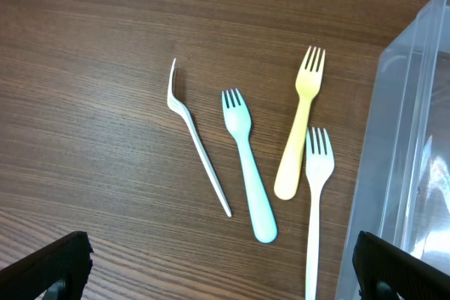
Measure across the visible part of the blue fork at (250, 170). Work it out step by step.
Physical size ≈ 15.5 cm
Opposite edges: (230, 91), (269, 241)
Apparent size = √((269 − 230)² + (241 − 91)²) = 155 px
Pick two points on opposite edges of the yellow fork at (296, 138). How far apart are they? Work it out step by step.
Physical size ≈ 16.5 cm
Opposite edges: (284, 199), (315, 48)
Apparent size = √((315 − 284)² + (199 − 48)²) = 154 px
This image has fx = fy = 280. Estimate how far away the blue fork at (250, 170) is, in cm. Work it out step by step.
Depth = focal length × physical size ÷ apparent size = 280 × 15.5 ÷ 155 = 28.0 cm
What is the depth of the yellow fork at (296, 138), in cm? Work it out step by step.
Depth = focal length × physical size ÷ apparent size = 280 × 16.5 ÷ 154 = 30.0 cm
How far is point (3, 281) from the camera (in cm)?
6.1
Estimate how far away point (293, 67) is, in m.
0.29
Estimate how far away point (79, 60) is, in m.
0.30
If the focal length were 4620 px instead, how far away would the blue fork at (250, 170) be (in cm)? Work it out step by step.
Depth = focal length × physical size ÷ apparent size = 4620 × 15.5 ÷ 155 = 462.0 cm
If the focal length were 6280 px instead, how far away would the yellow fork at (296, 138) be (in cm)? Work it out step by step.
Depth = focal length × physical size ÷ apparent size = 6280 × 16.5 ÷ 154 = 672.9 cm
